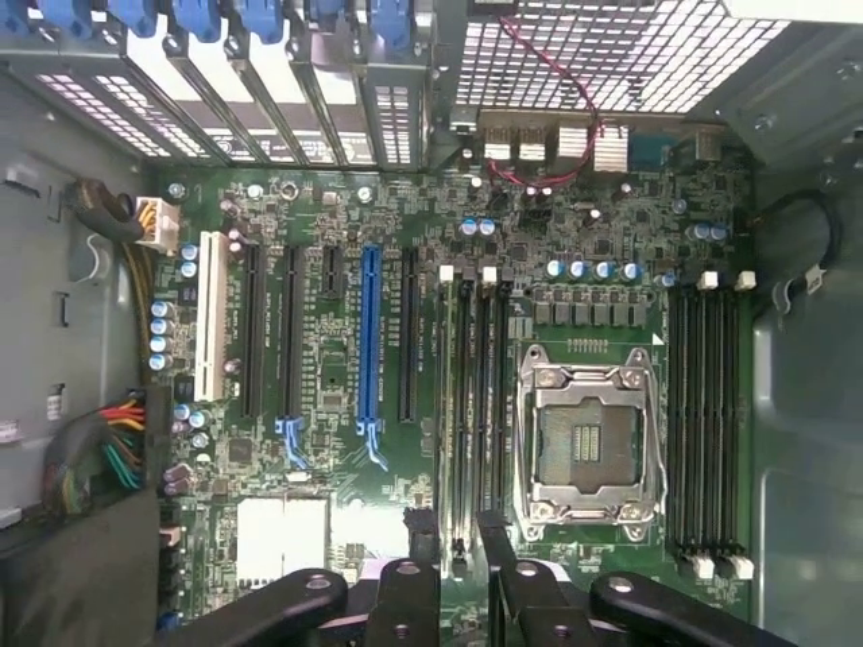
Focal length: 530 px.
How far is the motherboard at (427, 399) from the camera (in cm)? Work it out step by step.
Physical span ≈ 30.5 cm
Opposite edges: (177, 407), (747, 389)
Span in pixels = sqrt((747 - 177)^2 + (407 - 389)^2) = 570 px
Distance from the camera = focal length * physical span / span in pixels = 530 * 30.5 / 570 = 28.4 cm
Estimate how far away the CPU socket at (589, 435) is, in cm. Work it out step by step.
Physical span ≈ 8.3 cm
Opposite edges: (589, 365), (589, 523)
Span in pixels = 523 - 365 = 158 px
Distance from the camera = focal length * physical span / span in pixels = 530 * 8.3 / 158 = 27.8 cm
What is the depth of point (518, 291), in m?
0.29
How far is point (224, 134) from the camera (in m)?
0.24
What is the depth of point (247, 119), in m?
0.23
